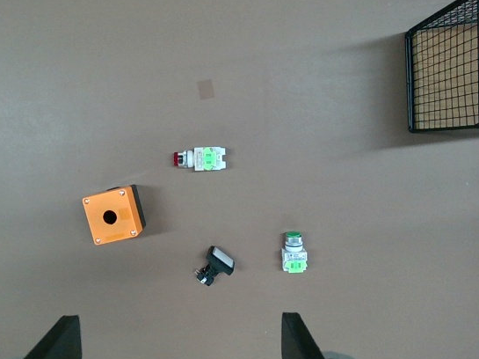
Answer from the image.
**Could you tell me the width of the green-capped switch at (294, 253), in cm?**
That'd be about 4.1 cm.

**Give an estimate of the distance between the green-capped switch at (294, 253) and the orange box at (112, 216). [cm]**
It comes to 29.9 cm.

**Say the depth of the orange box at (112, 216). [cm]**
It's 53.0 cm away.

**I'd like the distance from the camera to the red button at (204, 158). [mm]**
I'd say 539 mm.

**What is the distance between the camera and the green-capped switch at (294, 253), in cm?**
That's 55.4 cm.

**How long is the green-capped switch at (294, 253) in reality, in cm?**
Maybe 6.8 cm.

